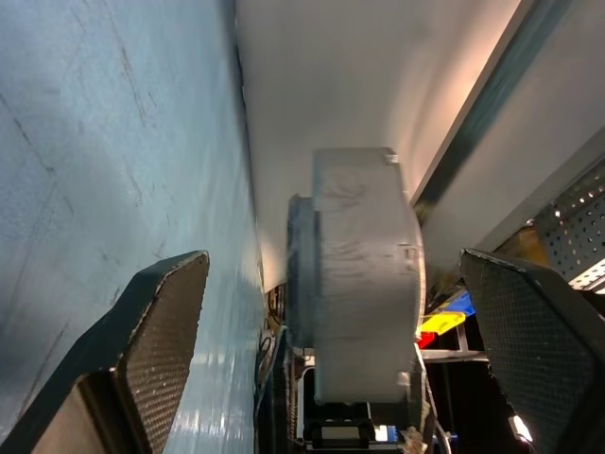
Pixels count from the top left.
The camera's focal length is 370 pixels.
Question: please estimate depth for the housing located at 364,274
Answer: I'd say 8.9 centimetres.

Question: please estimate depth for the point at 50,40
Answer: I'd say 13.3 centimetres.

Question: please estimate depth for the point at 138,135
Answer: I'd say 21.3 centimetres.

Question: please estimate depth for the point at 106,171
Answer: I'd say 17.6 centimetres.

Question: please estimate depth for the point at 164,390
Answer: I'd say 7.4 centimetres.

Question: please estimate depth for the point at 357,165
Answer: I'd say 10.8 centimetres.

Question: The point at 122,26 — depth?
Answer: Depth: 18.8 centimetres.

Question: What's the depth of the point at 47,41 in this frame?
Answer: Maybe 13.2 centimetres.

